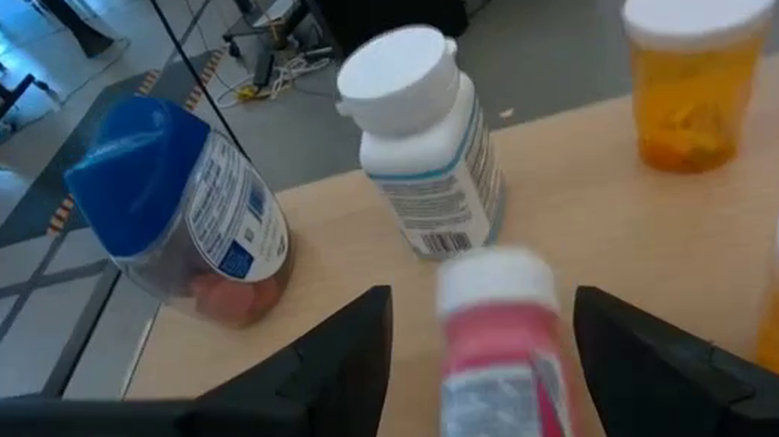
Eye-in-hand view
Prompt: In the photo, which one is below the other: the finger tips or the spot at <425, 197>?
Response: the finger tips

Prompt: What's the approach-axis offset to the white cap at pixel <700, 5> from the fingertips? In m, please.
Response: about 0.071 m

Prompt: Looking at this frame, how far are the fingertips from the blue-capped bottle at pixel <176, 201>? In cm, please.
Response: about 12.6 cm

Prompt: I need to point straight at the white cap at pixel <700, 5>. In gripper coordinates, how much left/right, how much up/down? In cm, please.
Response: 7.1 cm to the right, then 7.0 cm up

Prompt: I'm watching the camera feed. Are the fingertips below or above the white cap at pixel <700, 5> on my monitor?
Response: below

